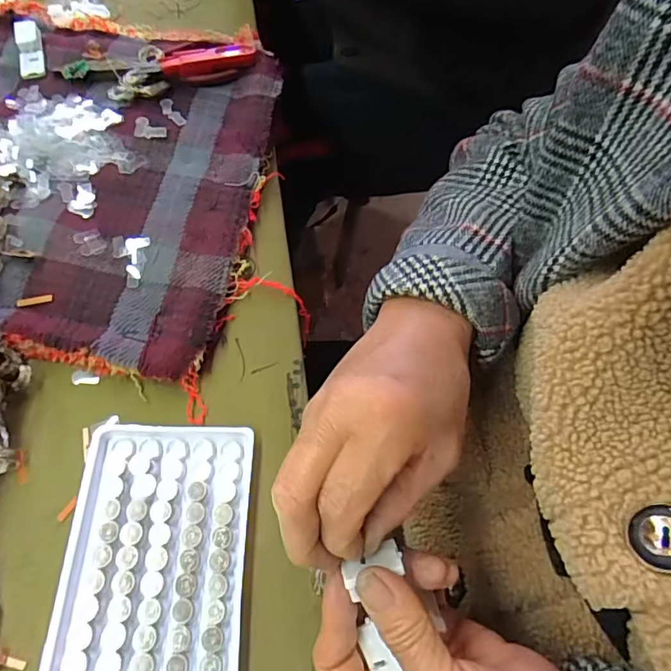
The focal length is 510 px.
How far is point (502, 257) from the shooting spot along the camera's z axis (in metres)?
0.293

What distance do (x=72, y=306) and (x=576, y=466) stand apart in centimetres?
29.6

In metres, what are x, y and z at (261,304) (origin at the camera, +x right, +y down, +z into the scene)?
(-0.052, -0.022, 0.348)

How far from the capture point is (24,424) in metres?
0.299

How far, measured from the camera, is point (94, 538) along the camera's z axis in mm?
266

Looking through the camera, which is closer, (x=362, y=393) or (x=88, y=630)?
(x=362, y=393)

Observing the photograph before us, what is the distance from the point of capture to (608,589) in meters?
0.190

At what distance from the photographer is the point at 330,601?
0.768ft

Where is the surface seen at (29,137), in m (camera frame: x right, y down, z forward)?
(-0.238, -0.154, 0.372)

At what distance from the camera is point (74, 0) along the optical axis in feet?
1.576

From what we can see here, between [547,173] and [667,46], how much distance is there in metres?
0.075

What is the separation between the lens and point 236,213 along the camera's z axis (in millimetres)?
360

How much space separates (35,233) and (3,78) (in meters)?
0.186

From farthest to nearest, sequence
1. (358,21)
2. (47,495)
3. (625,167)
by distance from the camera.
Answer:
(358,21) > (47,495) > (625,167)

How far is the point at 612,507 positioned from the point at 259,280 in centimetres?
24.0

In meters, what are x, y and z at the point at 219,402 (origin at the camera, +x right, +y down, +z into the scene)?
(-0.073, 0.041, 0.313)

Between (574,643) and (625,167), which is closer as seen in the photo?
(625,167)

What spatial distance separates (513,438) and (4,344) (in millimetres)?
323

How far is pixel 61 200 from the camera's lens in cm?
35.5

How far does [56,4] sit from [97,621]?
0.539 meters

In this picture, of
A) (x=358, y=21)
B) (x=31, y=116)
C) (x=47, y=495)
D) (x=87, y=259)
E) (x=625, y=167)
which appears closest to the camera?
(x=625, y=167)

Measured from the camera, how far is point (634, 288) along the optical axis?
197mm

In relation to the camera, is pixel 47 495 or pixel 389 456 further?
pixel 47 495
